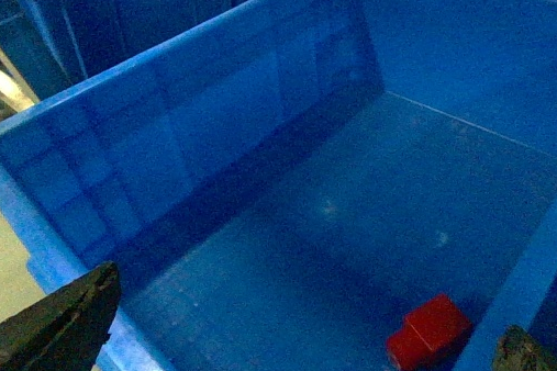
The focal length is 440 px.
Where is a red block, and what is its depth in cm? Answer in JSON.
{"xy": [429, 333], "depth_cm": 31.1}
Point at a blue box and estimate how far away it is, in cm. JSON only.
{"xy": [209, 111], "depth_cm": 43.0}
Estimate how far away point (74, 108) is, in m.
0.33
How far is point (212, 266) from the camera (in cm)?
39.5
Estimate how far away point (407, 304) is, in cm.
36.5
